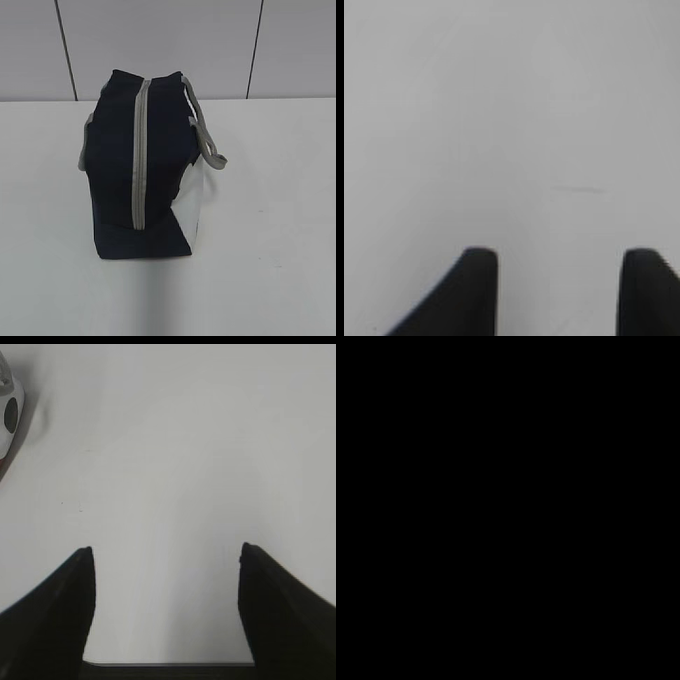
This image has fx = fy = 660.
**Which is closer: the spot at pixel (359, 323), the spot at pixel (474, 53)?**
For the spot at pixel (359, 323) versus the spot at pixel (474, 53), closer to the camera is the spot at pixel (359, 323).

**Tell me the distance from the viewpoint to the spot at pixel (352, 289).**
The spot at pixel (352, 289) appears at a camera distance of 397 millimetres.

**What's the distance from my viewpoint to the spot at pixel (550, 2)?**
In camera coordinates, the spot at pixel (550, 2) has a depth of 541 millimetres.

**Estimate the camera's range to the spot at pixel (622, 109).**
The distance from the camera to the spot at pixel (622, 109) comes out to 466 millimetres.

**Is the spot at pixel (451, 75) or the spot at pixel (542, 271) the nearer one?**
Checking the spot at pixel (451, 75) against the spot at pixel (542, 271), the one with less depth is the spot at pixel (542, 271).

